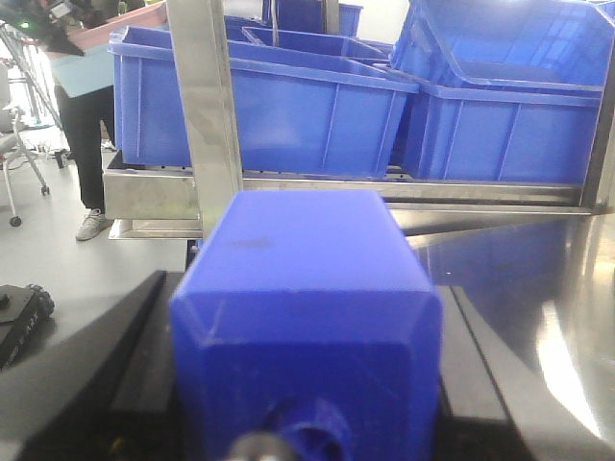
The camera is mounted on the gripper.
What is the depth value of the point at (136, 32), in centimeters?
That's 72.1 centimeters.
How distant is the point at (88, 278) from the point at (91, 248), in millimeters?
Estimated: 278 millimeters.
